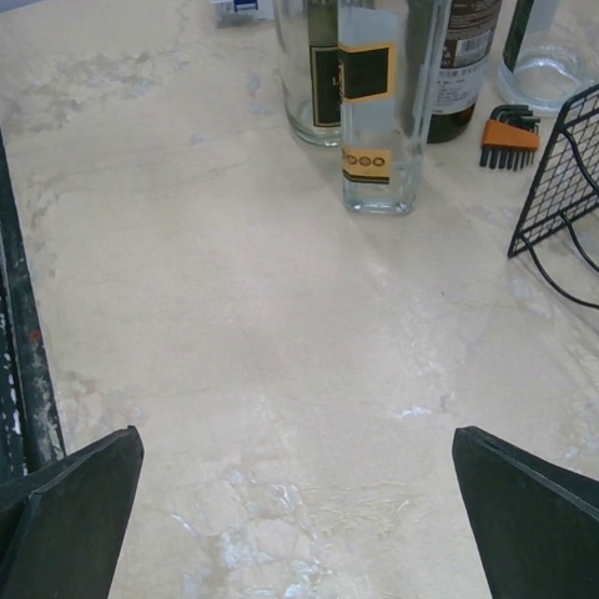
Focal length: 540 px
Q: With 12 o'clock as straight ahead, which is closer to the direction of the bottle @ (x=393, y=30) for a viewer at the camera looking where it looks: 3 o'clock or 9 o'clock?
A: 3 o'clock
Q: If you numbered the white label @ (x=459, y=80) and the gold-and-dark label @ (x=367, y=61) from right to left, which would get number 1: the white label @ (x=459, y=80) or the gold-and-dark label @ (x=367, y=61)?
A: the white label
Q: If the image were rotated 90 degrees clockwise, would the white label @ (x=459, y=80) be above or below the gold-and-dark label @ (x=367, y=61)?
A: below
